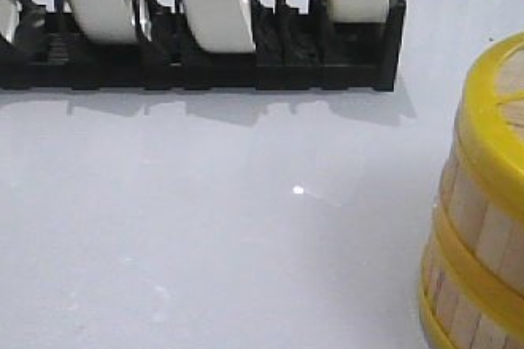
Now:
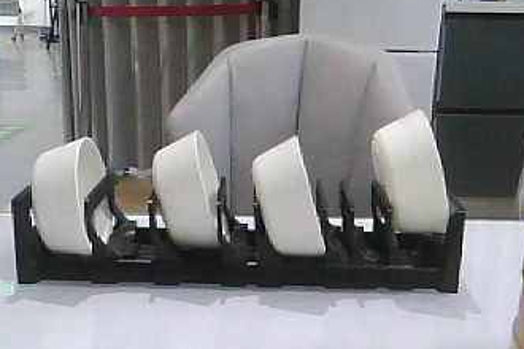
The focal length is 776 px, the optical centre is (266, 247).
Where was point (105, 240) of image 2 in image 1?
[11, 37]
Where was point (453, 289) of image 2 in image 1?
[389, 87]
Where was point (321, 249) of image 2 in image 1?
[251, 46]
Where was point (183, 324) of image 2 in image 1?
[105, 142]
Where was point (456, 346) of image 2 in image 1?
[387, 161]
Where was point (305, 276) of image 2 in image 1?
[234, 77]
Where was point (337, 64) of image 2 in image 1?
out of view
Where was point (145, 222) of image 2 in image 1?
[56, 0]
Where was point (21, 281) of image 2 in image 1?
out of view
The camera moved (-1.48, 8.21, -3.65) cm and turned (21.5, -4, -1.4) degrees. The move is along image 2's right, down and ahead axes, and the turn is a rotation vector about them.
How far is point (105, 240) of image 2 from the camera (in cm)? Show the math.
Match in image 1: (11, 37)
Lens distortion: small
Without the rotation = (11, 37) rotated by (-21.5, 4, 1.4) degrees = (78, 329)
Parallax in y = 329 - 240 = 89 px
Pixels from centre = 329 - 247 = 82 px
Depth = (focal length * move down - pixels from centre * move ahead) / parallax = (776 * 8.21 - 82 * (-3.65)) / 89 = (6370.96 - (-299.3)) / 89 = 6670.26 / 89 = 74.9 cm
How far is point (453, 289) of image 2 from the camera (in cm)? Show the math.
Match in image 1: (389, 87)
Lens distortion: small
Without the rotation = (389, 87) rotated by (-21.5, 4, 1.4) degrees = (445, 385)
Parallax in y = 385 - 289 = 96 px
Pixels from centre = 385 - 247 = 138 px
Depth = (focal length * move down - pixels from centre * move ahead) / parallax = (776 * 8.21 - 138 * (-3.65)) / 96 = (6370.96 - (-503.7)) / 96 = 6874.66 / 96 = 71.6 cm
